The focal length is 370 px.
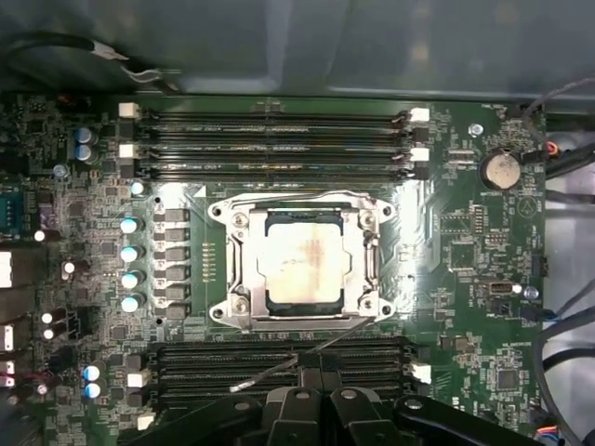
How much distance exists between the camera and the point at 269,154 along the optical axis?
8.00 inches

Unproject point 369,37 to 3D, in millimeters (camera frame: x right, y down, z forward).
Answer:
(28, -75, 143)

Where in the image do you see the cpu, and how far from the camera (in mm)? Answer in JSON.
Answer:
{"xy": [303, 270], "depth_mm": 200}

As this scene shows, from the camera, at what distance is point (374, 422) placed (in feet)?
0.316

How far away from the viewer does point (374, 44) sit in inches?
5.84

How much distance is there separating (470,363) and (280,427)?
16.8 centimetres

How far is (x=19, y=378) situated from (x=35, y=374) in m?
0.010

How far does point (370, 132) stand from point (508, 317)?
137 millimetres

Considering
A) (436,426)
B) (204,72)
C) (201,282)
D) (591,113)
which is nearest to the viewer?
(436,426)

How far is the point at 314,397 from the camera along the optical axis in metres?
0.111

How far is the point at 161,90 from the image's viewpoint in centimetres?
19.7

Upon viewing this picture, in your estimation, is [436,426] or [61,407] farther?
[61,407]

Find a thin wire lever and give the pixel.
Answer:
(342,334)

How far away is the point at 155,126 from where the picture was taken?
195 millimetres

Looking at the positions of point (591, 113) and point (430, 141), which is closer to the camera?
point (430, 141)

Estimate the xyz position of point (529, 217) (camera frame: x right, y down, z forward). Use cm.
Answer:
(13.9, -0.6, 21.8)

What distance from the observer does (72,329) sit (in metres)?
0.191

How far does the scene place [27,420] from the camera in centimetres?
19.7

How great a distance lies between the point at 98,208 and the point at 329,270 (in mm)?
131

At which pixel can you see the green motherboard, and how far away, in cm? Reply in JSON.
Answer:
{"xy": [456, 242], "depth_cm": 21.5}
